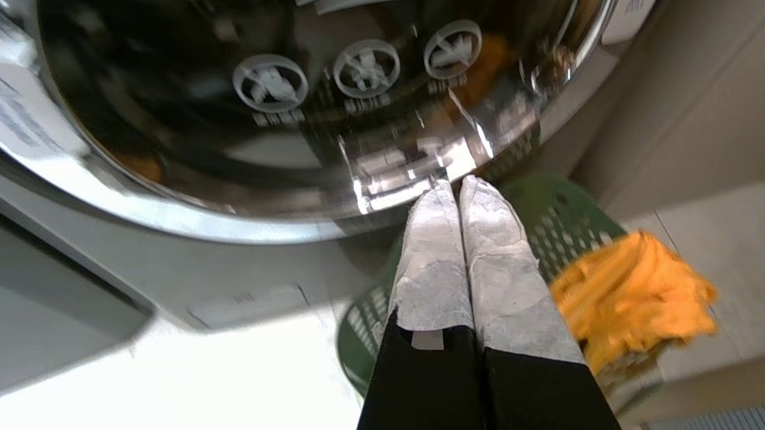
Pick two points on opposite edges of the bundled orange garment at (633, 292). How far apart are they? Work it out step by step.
Physical size ≈ 13.0 cm
Opposite edges: (611, 244), (657, 344)
Size in the image = √((657 - 611)² + (344 - 244)²) = 110 px
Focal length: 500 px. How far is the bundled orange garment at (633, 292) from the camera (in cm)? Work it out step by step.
Depth = focal length · physical size / size in the image = 500 · 13.0 / 110 = 59.1 cm
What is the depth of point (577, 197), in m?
0.653
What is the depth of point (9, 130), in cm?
31.3
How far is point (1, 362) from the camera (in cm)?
66.4
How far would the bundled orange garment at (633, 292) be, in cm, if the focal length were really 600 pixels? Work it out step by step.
Depth = focal length · physical size / size in the image = 600 · 13.0 / 110 = 70.9 cm
